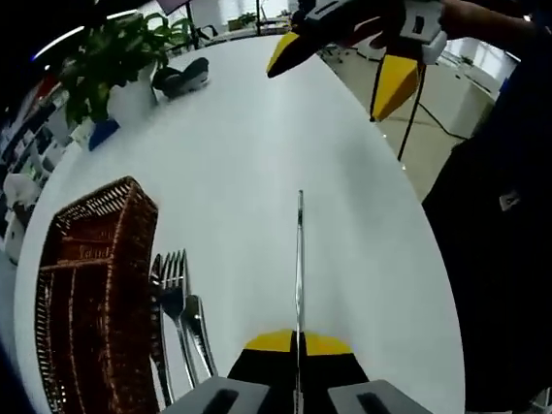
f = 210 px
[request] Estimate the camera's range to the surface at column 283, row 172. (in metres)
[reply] Roughly 0.227m
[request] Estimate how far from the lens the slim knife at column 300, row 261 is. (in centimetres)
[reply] Roughly 16.5cm
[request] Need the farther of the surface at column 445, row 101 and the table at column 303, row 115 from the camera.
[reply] The surface at column 445, row 101
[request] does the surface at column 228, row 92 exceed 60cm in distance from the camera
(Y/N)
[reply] N
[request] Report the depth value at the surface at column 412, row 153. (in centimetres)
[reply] Roughly 122.5cm
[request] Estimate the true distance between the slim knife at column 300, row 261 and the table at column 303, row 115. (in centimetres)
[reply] Roughly 23.0cm
